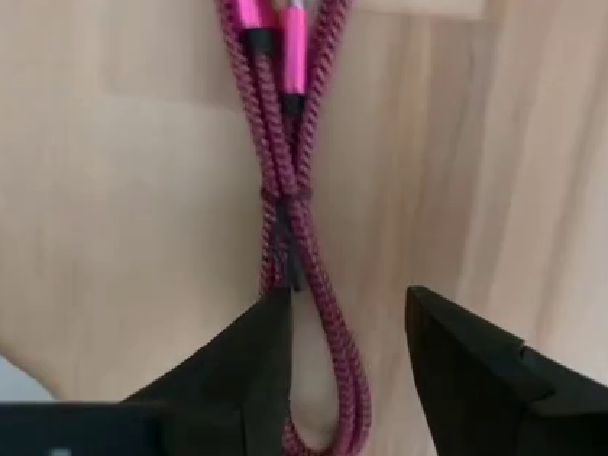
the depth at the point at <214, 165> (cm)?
About 11.3 cm.
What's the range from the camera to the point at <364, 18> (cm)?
The point at <364, 18> sits about 10.7 cm away.
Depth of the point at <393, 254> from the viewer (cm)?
It's 11.8 cm away.
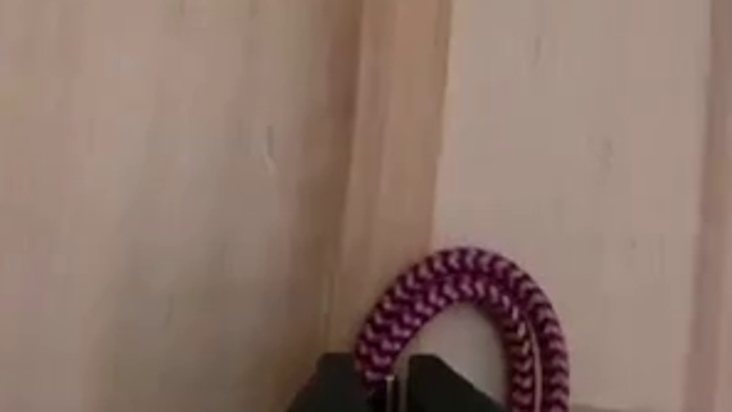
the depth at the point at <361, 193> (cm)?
About 11.2 cm.
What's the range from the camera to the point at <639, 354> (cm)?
The point at <639, 354> sits about 11.7 cm away.
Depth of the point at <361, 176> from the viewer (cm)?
It's 11.3 cm away.
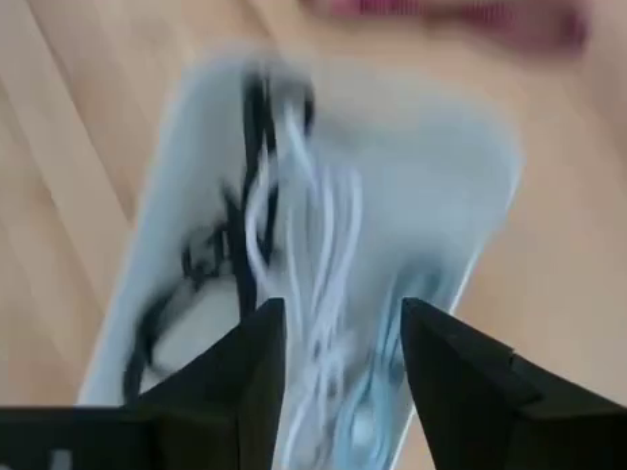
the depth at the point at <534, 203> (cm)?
About 21.9 cm.
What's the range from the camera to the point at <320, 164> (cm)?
The point at <320, 164> sits about 24.5 cm away.
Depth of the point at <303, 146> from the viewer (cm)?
It's 24.8 cm away.
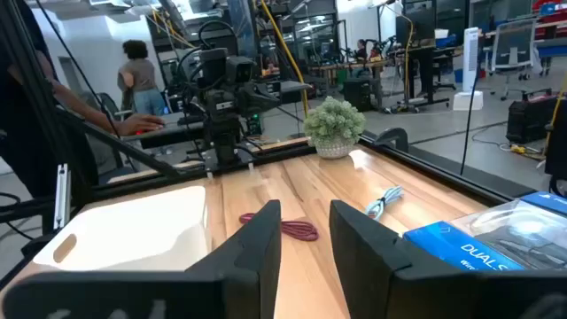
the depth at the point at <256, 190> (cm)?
About 60.8 cm.
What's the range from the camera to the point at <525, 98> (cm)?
The point at <525, 98> sits about 260.1 cm away.
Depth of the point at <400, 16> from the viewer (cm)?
It's 435.0 cm away.
